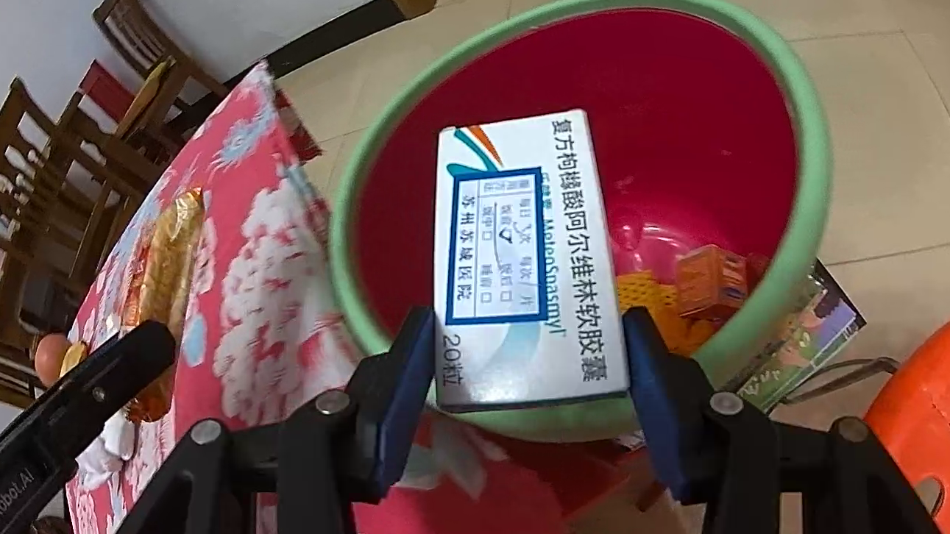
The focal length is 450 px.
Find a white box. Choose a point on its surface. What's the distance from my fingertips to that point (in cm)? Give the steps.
Where the fingertips would meet: at (530, 328), depth ~ 12.9 cm
White box: at (527, 315), depth ~ 11.0 cm
Forward = object depth - fingertip depth = 11.0 - 12.9 = -1.9 cm
Right of the fingertips ~ -0.1 cm
Down from the fingertips ~ -0.9 cm
Straight-line distance = sqrt(forward**2 + right**2 + down**2) = sqrt((-1.9)**2 + (-0.1)**2 + (-0.9)**2) = 2.1 cm
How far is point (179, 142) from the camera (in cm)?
152.9
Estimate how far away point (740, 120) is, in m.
0.241
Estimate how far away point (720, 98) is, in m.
0.250
